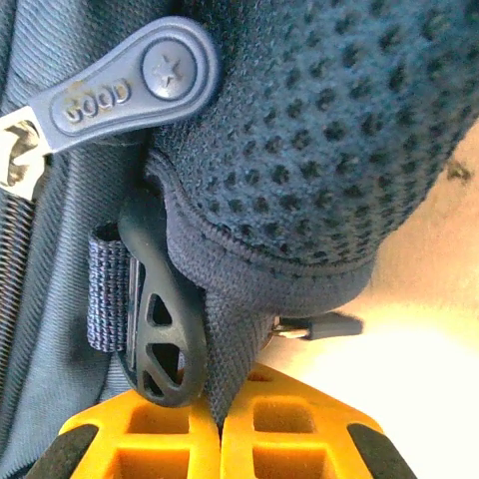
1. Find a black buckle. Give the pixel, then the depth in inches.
(159, 339), 3 inches
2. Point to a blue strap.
(222, 349)
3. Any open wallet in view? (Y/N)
N
